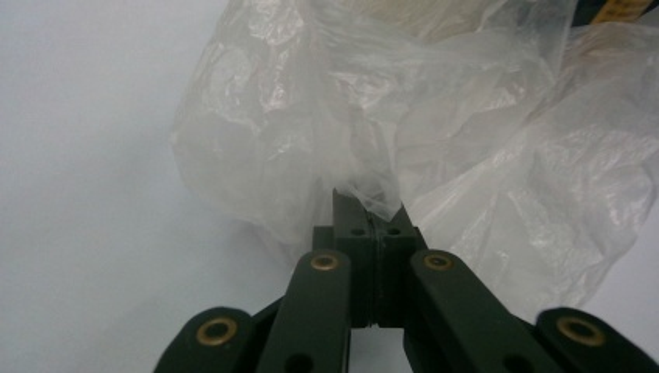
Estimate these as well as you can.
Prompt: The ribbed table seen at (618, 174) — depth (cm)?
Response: not found

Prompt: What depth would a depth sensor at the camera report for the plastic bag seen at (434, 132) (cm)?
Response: 14.3

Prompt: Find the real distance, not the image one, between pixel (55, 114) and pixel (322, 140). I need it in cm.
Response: 10.0

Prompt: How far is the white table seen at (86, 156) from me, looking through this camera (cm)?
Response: 11.7

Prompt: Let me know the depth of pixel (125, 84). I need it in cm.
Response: 13.8

